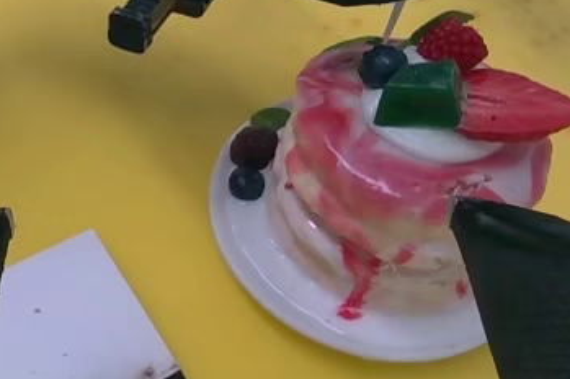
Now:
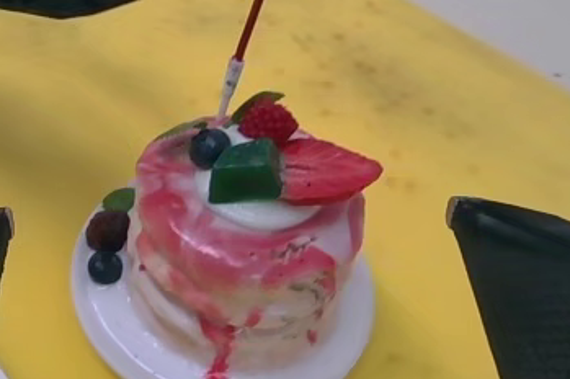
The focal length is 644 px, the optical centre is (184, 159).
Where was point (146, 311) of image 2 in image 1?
[285, 233]
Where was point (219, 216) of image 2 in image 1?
[384, 140]
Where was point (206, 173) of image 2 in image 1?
[376, 92]
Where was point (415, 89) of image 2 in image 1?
out of view
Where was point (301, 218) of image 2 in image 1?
[478, 154]
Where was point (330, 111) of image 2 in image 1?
hidden
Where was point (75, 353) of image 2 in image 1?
[205, 278]
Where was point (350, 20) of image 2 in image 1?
out of view
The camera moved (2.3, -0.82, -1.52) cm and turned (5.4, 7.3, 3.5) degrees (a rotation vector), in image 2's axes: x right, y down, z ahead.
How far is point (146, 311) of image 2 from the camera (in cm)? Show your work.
Same point in image 1: (285, 233)
Lens distortion: small
With the camera's turn undone = (285, 233) rotated by (-5.4, -7.3, -3.5) degrees = (209, 290)
Disparity in x = 209 - 146 = 63 px
Pixels from centre = 209 - 184 = 25 px
Depth = (focal length * move right - pixels from centre * move ahead) / disparity = (644 * 2.3 - 25 * (-1.52)) / 63 = (1481.2 - (-38)) / 63 = 1519.2 / 63 = 24.1 cm
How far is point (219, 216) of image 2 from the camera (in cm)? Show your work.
Same point in image 1: (384, 140)
Lens distortion: small
With the camera's turn undone = (384, 140) rotated by (-5.4, -7.3, -3.5) degrees = (297, 191)
Disparity in x = 297 - 219 = 78 px
Pixels from centre = 297 - 184 = 113 px
Depth = (focal length * move right - pixels from centre * move ahead) / disparity = (644 * 2.3 - 113 * (-1.52)) / 78 = (1481.2 - (-171.76)) / 78 = 1652.96 / 78 = 21.2 cm
